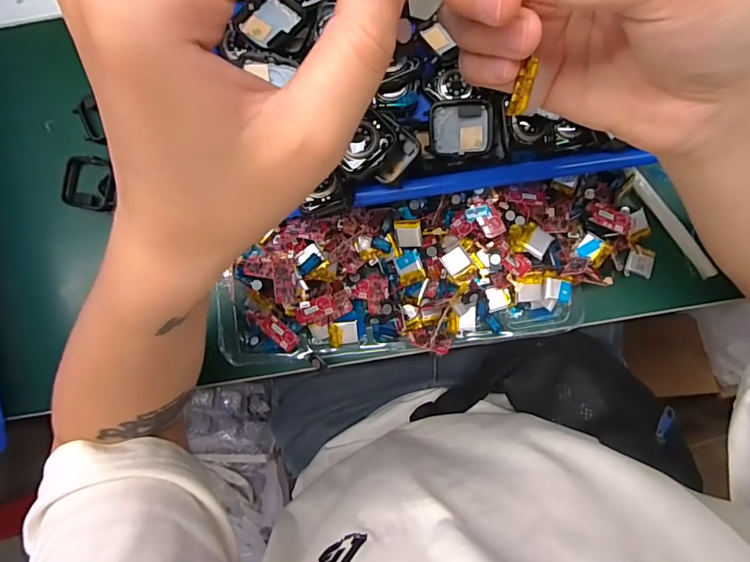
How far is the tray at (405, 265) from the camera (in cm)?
31.8
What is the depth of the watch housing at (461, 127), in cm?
30.5
